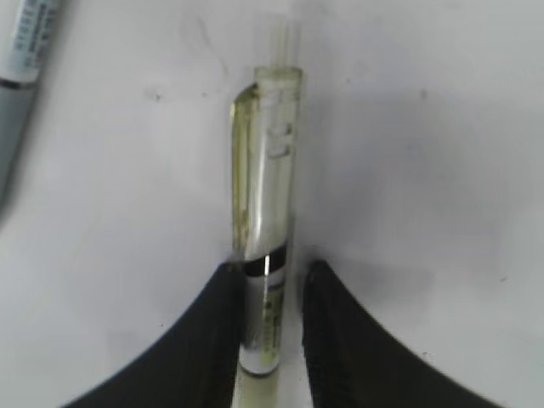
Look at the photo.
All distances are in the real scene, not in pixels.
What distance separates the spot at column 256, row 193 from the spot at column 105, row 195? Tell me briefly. Around 4.3 centimetres, point to point.
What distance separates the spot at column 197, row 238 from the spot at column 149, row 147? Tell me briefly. Around 2.8 centimetres, point to point.
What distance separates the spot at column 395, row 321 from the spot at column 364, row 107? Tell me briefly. Around 6.4 centimetres, point to point.
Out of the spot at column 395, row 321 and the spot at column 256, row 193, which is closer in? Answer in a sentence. The spot at column 256, row 193 is closer.
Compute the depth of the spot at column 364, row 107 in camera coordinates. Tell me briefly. Roughly 9.9 centimetres.
